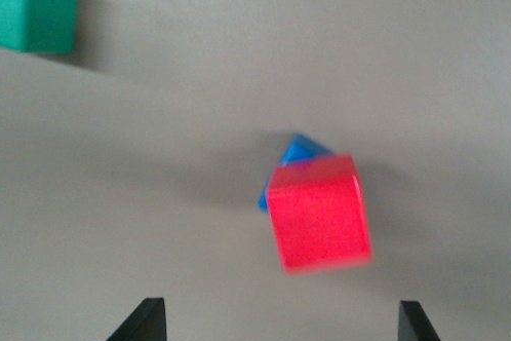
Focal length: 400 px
**Question:** The block at pixel (28, 4) sits on which side of the fingers, left or right?
**Answer:** left

**Question:** Using the camera on my hand, how far up or down is the block at pixel (28, 4) from where I point in meters?
**Answer:** 0.147 up

**Question:** Given the gripper's current pointing direction, how far ahead of the fingertips is the block at pixel (28, 4) in meters?
**Answer:** 0.092

